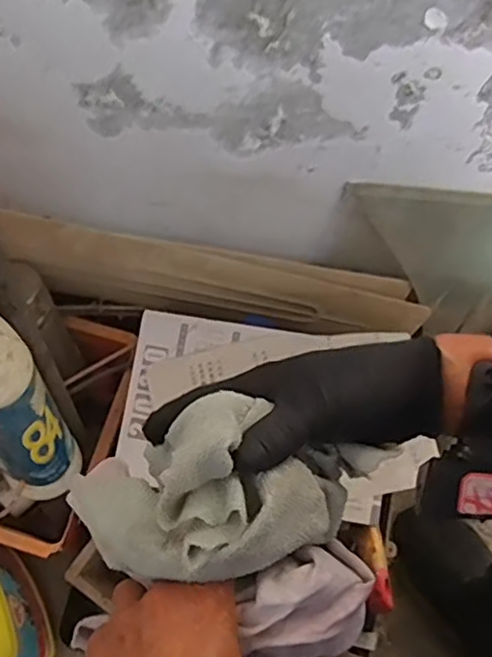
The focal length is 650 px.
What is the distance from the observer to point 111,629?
29.5 centimetres

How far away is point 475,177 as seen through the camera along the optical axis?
1.737 feet

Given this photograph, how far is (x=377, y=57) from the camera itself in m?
0.446

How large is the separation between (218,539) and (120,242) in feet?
1.247

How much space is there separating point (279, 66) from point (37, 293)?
0.295 m

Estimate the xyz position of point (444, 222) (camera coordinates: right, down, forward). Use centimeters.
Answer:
(15.6, -7.9, 57.0)

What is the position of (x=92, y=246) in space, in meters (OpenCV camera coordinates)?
(-0.142, -0.071, 0.612)

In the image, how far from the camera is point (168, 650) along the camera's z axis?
26.7 cm

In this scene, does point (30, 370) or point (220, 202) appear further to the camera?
point (220, 202)

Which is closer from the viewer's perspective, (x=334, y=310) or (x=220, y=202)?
(x=220, y=202)

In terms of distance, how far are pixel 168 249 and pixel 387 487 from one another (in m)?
0.291

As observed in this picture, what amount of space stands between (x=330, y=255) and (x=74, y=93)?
0.254 metres

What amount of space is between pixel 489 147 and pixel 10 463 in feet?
1.463

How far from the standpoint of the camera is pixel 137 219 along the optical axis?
600 mm

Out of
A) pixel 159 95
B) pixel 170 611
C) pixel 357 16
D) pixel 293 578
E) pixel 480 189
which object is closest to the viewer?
pixel 170 611

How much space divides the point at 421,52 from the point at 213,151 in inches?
6.14

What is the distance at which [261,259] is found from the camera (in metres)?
0.619

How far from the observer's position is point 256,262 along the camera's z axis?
2.036 ft

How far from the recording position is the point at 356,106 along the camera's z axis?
0.480 metres

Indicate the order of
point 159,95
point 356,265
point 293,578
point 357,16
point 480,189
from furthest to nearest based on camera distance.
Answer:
1. point 356,265
2. point 480,189
3. point 159,95
4. point 357,16
5. point 293,578

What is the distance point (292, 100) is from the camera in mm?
479

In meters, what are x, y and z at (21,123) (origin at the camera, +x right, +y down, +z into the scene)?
(-0.171, -0.149, 0.515)
